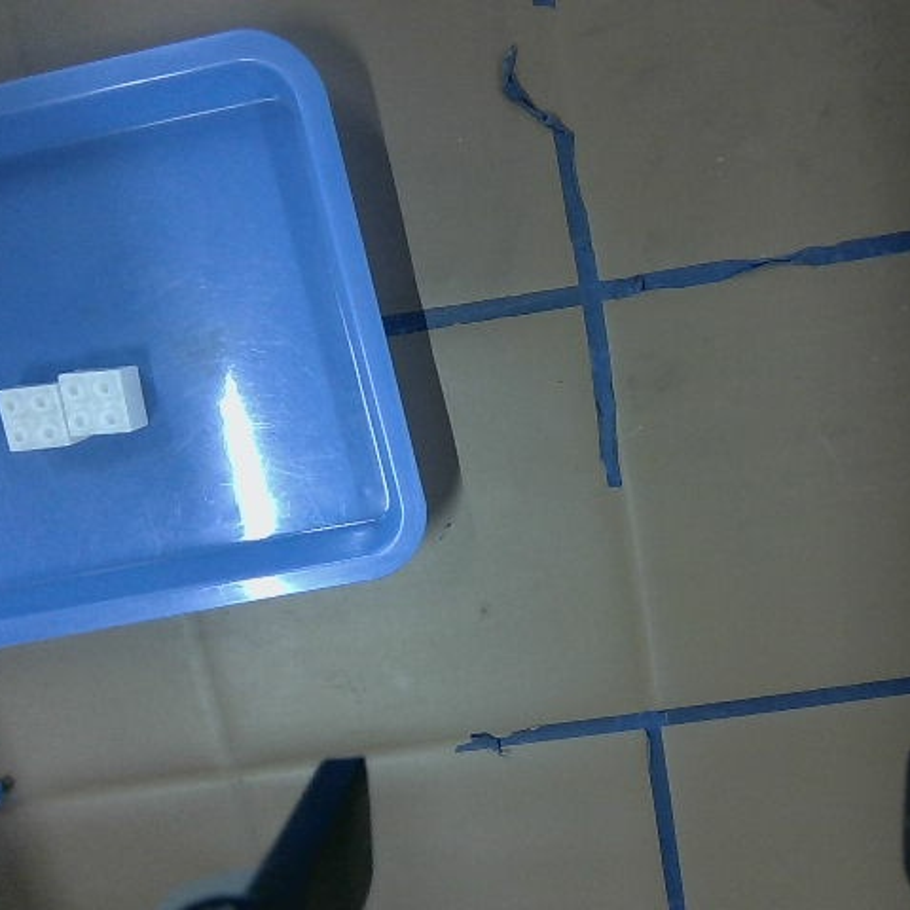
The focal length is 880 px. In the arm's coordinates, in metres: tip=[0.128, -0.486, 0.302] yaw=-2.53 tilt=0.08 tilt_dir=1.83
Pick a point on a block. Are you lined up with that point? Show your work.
Block: pixel (101, 399)
Going straight down, the gripper lands at: (608, 469)
Gap right in the picture ~ -0.253 m
Gap up in the picture ~ 0.042 m
Picture right, in the arm's axes = (cos(yaw), sin(yaw)) = (cos(-2.53), sin(-2.53)) = (-0.819, -0.574)
Picture up, in the arm's axes = (-sin(yaw), cos(yaw)) = (0.574, -0.819)
Move = gap right * picture right + gap up * picture up = -0.253 * (-0.819, -0.574) + 0.042 * (0.574, -0.819) = (0.231, 0.111) m
New position = tip + move = (0.128, -0.486) + (0.231, 0.111) = (0.359, -0.375) m
Length of the move = sqrt(0.231**2 + 0.111**2) = 0.256 m
Lined up (within 0.02 m)? 0.256 >= 0.02, so no
